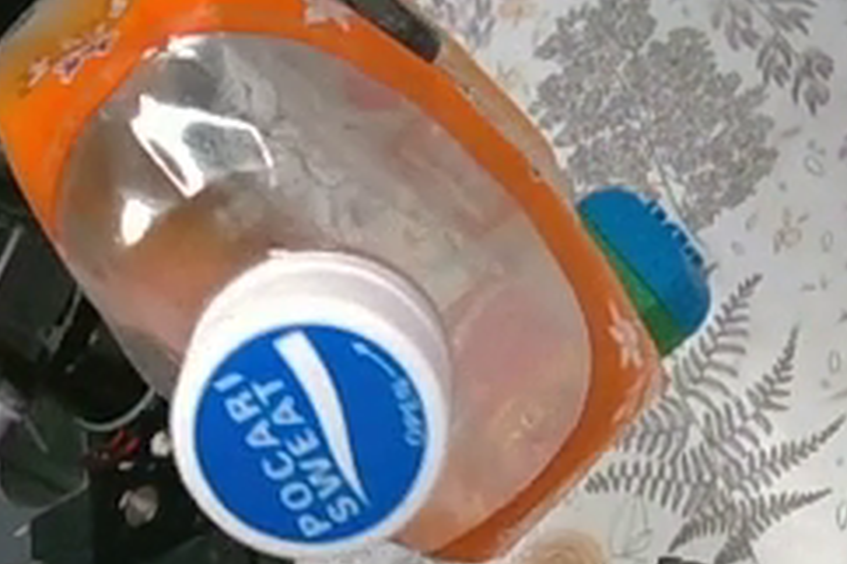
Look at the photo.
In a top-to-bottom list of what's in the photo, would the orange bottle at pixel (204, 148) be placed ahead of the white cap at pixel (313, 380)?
Yes
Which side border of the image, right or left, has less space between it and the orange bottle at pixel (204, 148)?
Left
